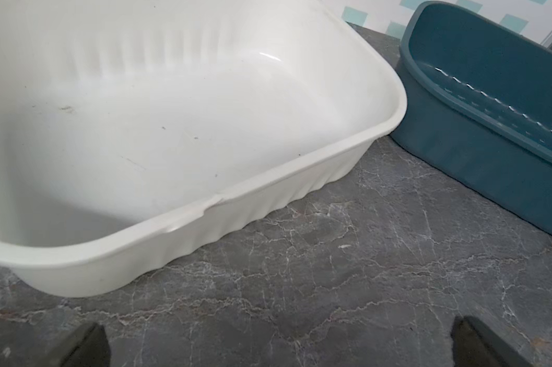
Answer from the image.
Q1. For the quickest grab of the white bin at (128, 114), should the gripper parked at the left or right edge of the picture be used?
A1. left

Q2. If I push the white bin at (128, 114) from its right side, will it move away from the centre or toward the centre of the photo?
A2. away from the centre

